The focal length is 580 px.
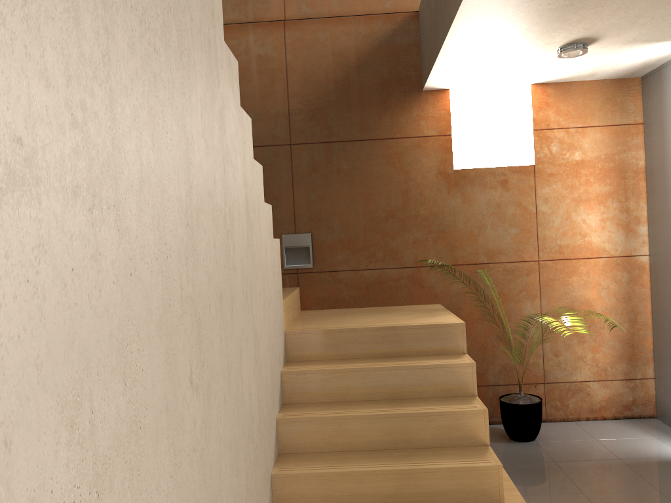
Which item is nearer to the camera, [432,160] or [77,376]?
[77,376]

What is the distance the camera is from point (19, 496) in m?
0.74

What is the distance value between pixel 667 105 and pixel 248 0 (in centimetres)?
311

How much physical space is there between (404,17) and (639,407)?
3.39 m

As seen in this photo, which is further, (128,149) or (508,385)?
(508,385)

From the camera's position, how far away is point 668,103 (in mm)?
3930

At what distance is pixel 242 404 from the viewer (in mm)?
2119

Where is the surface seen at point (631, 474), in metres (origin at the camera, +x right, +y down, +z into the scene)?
(1.71, 1.29, 3.36)

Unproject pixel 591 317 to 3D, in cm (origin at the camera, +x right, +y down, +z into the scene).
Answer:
(190, 49, 432)

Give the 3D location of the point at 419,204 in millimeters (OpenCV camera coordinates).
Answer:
(630, -356, 4350)

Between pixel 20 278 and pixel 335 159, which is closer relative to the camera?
pixel 20 278

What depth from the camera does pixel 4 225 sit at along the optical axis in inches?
28.9

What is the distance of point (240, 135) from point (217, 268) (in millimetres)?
715

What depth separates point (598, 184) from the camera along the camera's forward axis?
4300 millimetres

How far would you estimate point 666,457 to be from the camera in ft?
11.7

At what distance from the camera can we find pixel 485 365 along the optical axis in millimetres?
4354

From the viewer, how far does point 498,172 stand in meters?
4.33

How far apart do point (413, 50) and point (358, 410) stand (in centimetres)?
273

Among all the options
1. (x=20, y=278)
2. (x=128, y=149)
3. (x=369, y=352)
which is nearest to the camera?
(x=20, y=278)

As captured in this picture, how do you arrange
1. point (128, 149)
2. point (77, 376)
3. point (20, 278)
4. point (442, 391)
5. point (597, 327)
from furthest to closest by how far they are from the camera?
point (597, 327) > point (442, 391) > point (128, 149) > point (77, 376) > point (20, 278)

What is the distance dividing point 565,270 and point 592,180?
0.70m

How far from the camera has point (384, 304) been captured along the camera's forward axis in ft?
14.3

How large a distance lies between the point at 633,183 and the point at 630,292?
2.66 ft
